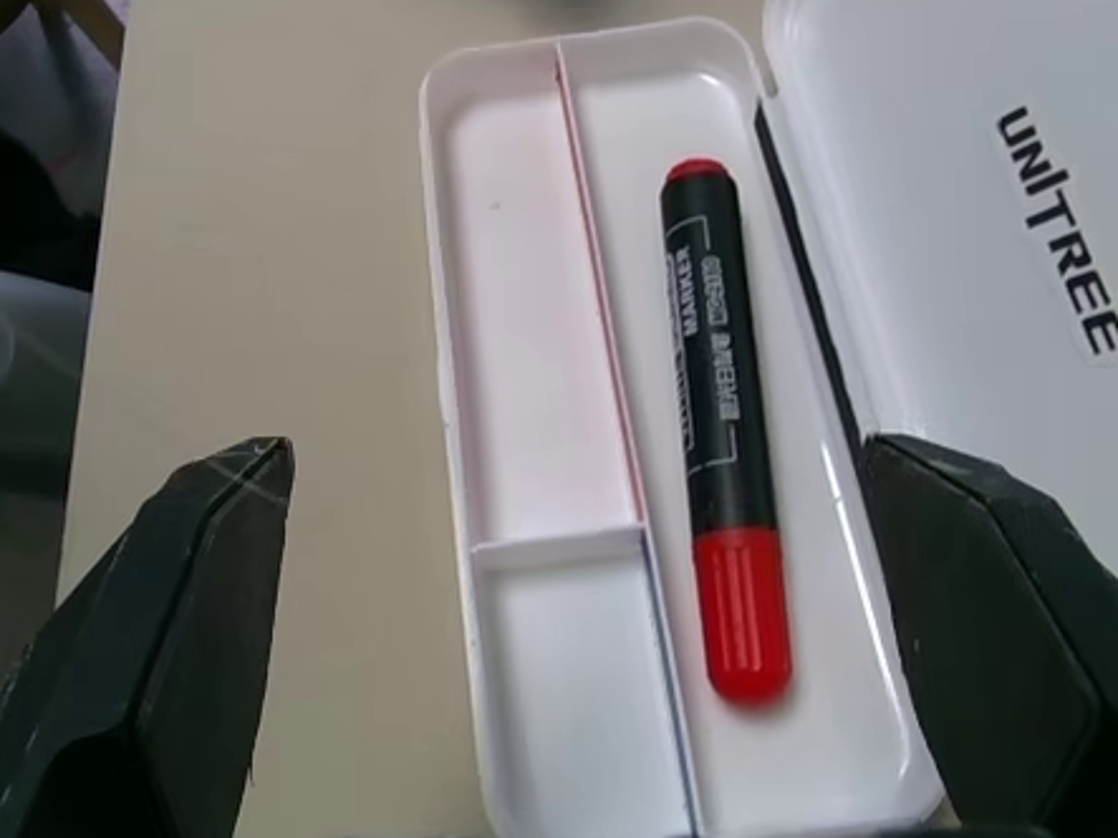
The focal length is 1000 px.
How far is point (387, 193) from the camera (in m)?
0.258
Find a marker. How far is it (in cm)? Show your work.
Position in the image: (728, 485)
Endpoints: (683, 437), (766, 428)
Apparent size = sqrt((766 - 683)^2 + (437 - 428)^2) = 83 px
Actual size: about 1.7 cm
Distance = focal length * actual size / apparent size = 1000 * 1.7 / 83 = 20.5 cm
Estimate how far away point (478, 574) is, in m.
0.209
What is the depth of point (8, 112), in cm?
117.5
